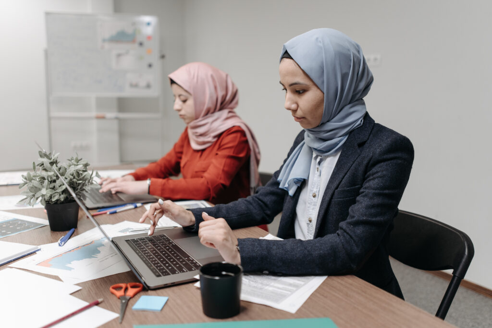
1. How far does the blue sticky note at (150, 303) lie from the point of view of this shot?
935 mm
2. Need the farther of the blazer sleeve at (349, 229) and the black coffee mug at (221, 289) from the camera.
the blazer sleeve
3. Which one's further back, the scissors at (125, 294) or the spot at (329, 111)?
the spot at (329, 111)
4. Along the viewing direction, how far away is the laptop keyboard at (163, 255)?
1125 mm
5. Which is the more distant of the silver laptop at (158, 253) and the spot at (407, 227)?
the spot at (407, 227)
